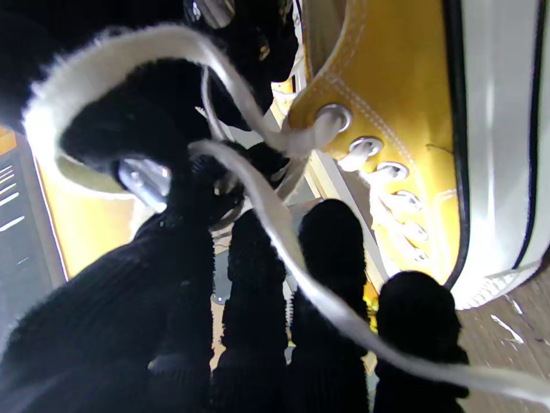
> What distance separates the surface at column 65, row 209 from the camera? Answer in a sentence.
It's roughly 59.1 centimetres from the lens.
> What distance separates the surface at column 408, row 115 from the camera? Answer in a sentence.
It's roughly 9.5 centimetres from the lens.
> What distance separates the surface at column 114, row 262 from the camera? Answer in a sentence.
It's roughly 7.3 centimetres from the lens.
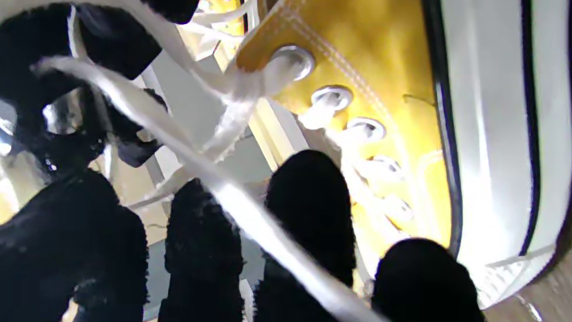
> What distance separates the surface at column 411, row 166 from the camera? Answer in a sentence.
It's roughly 13.6 centimetres from the lens.
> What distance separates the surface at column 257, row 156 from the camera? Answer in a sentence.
It's roughly 55.1 centimetres from the lens.
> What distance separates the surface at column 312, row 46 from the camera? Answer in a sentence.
It's roughly 11.8 centimetres from the lens.
